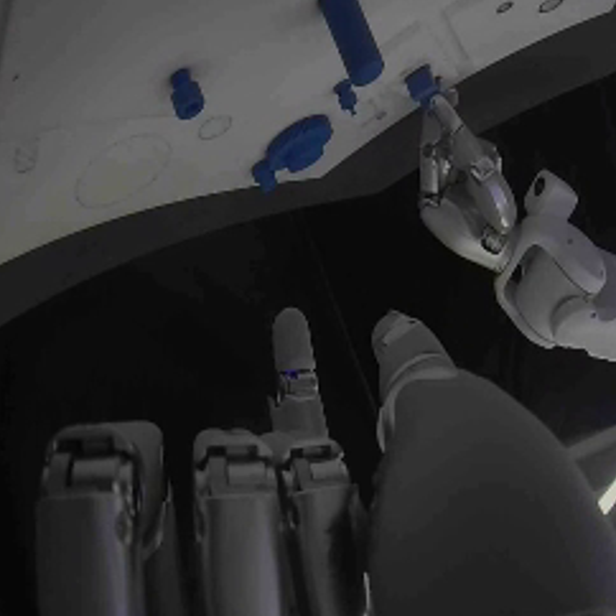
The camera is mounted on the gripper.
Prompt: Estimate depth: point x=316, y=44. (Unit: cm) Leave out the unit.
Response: 19.6

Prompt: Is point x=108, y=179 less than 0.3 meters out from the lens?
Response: yes

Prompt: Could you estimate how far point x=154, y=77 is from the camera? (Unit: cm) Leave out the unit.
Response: 14.6

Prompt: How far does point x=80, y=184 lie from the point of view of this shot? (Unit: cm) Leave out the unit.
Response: 20.1

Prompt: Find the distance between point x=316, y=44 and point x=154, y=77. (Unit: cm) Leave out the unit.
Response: 9.9

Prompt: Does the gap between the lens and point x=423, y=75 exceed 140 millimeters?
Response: yes

